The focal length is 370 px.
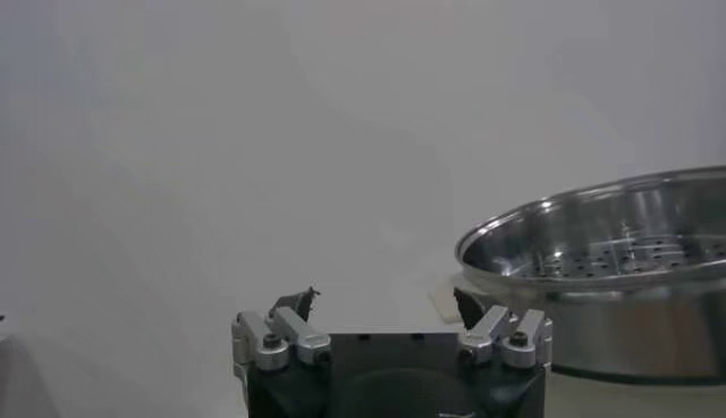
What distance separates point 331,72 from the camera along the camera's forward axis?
0.60 m

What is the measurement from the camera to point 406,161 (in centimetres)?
63.7

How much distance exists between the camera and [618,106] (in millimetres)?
659

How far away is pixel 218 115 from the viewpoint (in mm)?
592

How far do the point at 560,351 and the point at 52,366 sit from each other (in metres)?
0.77

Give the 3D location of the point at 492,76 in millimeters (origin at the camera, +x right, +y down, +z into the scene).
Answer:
(217, -227, 631)

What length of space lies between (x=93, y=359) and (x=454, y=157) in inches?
27.60

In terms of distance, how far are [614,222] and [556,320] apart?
0.797ft

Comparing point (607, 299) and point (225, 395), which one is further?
point (225, 395)

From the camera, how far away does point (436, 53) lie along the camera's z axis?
61.6 cm

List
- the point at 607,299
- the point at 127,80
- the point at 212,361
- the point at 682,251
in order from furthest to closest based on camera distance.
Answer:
the point at 212,361 → the point at 127,80 → the point at 682,251 → the point at 607,299

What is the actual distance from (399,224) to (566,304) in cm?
40.8

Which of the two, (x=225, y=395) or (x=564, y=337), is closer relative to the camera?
(x=564, y=337)

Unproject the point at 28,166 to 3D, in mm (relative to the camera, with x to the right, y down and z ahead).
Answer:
(-519, -68, 570)

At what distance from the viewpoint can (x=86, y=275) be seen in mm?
601

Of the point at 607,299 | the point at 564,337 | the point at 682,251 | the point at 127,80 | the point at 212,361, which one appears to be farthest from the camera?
the point at 212,361

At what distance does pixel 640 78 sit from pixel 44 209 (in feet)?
3.35

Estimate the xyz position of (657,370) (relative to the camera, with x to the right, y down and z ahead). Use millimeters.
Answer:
(182, 100, 230)

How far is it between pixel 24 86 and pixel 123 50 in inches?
6.05

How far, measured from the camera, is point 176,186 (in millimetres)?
599

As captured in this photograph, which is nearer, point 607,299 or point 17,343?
point 607,299

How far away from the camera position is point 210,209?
0.61 metres

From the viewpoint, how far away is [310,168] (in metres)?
0.62
